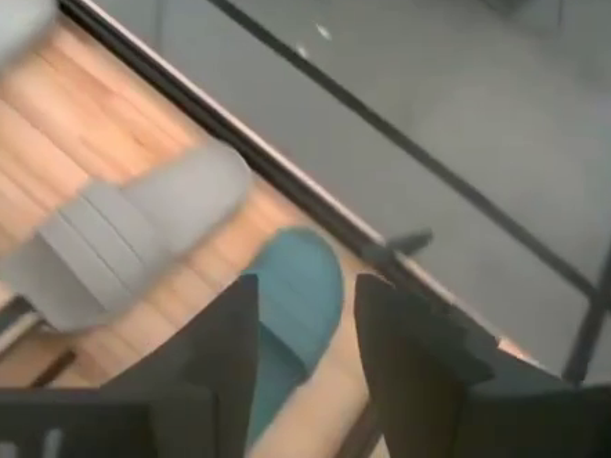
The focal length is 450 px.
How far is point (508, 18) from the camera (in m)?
2.28
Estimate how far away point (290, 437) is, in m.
0.39
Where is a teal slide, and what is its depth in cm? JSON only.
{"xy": [296, 269], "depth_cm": 41.3}
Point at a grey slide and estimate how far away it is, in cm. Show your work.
Location: (105, 245)
Opposite edges: (90, 184), (166, 270)
Apparent size = sqrt((166 - 90)**2 + (270 - 184)**2) = 115 px
Actual size ~ 10.2 cm
Distance from the camera = focal length * actual size / apparent size = 450 * 10.2 / 115 = 39.9 cm
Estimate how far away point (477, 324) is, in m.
0.46
